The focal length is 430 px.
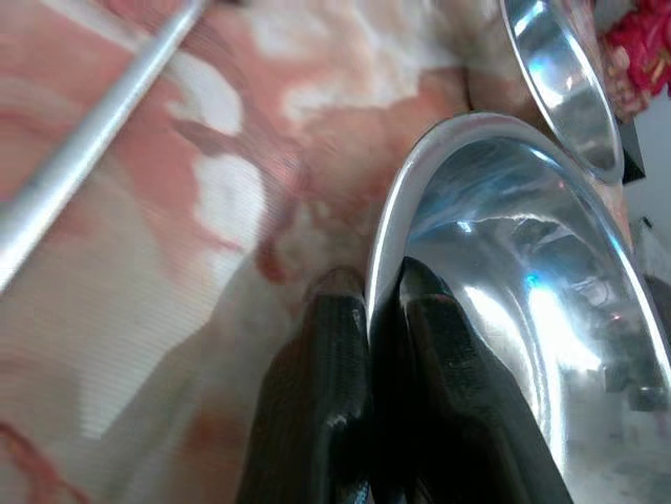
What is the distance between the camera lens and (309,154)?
0.141 meters

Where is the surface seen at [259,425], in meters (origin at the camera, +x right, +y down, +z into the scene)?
(-0.012, 0.026, 0.062)

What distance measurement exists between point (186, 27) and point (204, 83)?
0.71 inches

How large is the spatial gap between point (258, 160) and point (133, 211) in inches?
1.63

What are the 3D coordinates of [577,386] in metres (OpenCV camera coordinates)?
(0.100, 0.057, 0.179)

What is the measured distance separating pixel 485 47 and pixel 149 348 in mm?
213

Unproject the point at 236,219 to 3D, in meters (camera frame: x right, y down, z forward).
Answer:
(-0.028, -0.008, 0.115)

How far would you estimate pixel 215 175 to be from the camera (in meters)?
0.115

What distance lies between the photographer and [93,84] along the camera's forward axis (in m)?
0.101

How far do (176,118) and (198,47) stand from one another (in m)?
0.028

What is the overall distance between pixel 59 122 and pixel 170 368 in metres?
0.059

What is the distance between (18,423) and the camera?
2.96 inches

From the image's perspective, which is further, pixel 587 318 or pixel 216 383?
pixel 587 318

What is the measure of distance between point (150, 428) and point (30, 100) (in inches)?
2.93

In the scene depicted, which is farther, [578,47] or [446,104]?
[578,47]

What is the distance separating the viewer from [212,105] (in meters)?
0.121

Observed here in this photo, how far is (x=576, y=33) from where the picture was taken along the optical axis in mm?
261

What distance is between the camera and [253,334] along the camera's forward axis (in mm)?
108

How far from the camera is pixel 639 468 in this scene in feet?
0.526

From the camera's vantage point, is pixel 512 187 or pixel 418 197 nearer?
pixel 418 197

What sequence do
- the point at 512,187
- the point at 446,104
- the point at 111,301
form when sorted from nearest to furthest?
the point at 111,301, the point at 512,187, the point at 446,104

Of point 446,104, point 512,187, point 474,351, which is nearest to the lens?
point 474,351

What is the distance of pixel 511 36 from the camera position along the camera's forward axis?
20.2cm
